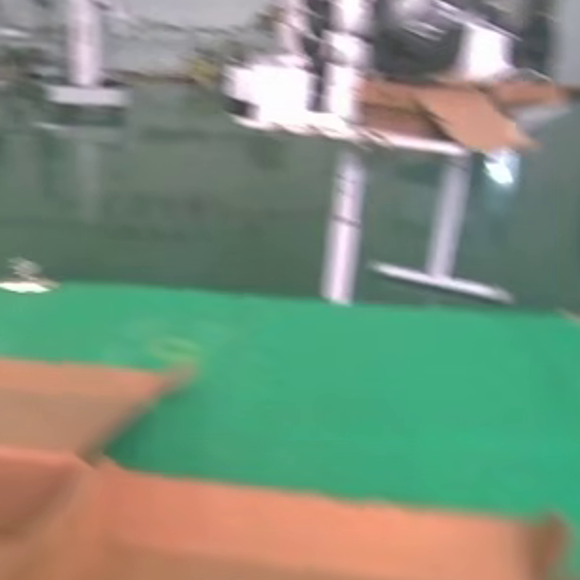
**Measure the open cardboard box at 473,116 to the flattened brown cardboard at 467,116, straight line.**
I get 1.5 centimetres.

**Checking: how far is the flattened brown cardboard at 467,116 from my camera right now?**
That's 164.9 centimetres.

